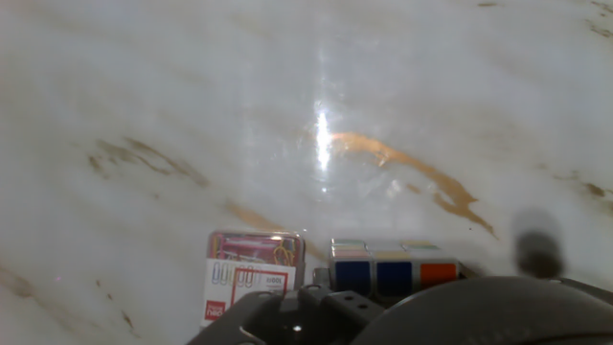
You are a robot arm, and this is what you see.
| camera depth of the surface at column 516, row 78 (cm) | 25.7 |
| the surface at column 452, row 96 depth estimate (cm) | 25.8 |
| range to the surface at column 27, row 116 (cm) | 26.6 |
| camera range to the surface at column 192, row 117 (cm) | 26.3 |
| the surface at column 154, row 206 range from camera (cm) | 26.0 |
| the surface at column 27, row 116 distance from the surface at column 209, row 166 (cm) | 11.7 |
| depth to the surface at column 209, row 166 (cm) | 26.0 |
